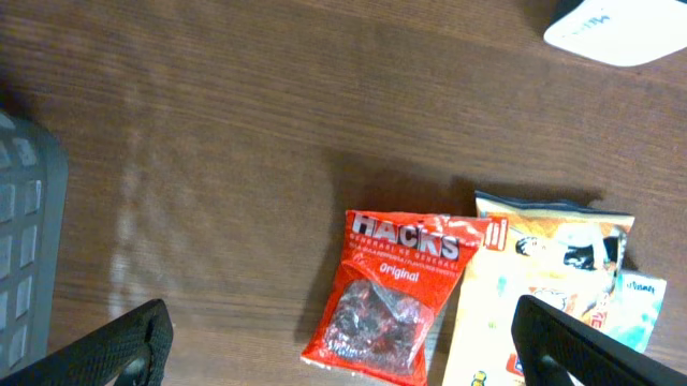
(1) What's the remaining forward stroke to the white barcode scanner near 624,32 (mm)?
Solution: 203
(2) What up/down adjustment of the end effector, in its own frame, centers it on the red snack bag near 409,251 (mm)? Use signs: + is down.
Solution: +90
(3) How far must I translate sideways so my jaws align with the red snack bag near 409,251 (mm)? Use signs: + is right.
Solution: +51
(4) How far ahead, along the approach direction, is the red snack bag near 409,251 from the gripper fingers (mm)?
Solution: 157
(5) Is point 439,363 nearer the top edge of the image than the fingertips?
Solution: no
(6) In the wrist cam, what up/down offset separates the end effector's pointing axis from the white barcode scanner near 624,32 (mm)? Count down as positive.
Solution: -67
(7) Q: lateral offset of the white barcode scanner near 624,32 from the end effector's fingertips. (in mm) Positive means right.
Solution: +201
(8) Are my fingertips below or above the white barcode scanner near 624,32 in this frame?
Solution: below
